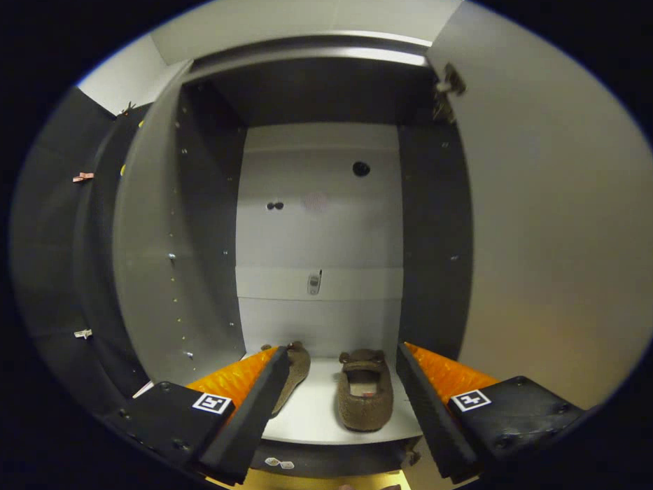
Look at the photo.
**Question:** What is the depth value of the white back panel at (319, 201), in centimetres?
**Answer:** 44.3 cm

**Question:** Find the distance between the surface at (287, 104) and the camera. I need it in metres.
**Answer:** 0.364 m

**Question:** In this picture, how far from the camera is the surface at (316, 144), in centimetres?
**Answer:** 44.3 cm

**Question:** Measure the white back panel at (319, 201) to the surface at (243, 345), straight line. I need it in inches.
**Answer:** 15.9 in

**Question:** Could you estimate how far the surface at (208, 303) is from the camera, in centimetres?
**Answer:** 33.3 cm

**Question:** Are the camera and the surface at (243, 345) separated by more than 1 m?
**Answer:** no

